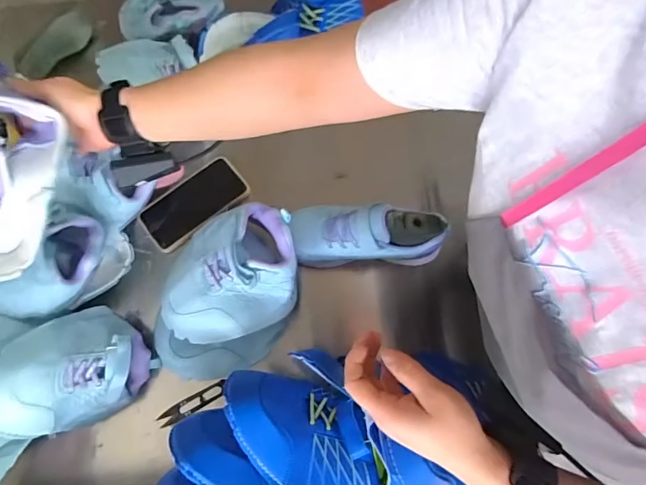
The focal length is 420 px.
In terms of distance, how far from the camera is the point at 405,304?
0.670 meters

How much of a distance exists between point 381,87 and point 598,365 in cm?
23.2

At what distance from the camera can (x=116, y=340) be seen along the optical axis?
51.4 centimetres

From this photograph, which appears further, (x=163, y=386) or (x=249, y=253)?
(x=163, y=386)

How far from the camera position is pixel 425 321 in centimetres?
66.1

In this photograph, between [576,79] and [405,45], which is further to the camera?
[405,45]

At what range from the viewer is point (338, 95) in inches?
14.28

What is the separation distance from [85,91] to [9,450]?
0.415 metres

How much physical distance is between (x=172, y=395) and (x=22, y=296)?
0.224m

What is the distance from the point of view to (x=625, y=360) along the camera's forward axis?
0.229 m

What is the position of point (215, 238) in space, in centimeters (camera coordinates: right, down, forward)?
(-13.9, -0.4, 53.5)

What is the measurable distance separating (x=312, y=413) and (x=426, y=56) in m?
0.361

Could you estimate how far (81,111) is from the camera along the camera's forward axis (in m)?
0.427

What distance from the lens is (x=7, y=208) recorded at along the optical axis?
428mm

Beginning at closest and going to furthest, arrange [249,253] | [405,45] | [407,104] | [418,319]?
[405,45], [407,104], [249,253], [418,319]

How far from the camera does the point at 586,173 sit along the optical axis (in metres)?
0.230

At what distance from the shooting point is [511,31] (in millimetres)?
234

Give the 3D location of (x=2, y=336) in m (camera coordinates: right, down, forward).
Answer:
(-0.379, 0.111, 0.479)

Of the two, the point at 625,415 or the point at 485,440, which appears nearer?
the point at 625,415

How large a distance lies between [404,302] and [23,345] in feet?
1.707

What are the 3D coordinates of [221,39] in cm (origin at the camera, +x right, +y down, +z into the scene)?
(-17.0, -33.8, 70.2)

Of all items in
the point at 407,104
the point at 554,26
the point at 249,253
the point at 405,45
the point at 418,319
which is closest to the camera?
the point at 554,26

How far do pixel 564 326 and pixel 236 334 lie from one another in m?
0.369
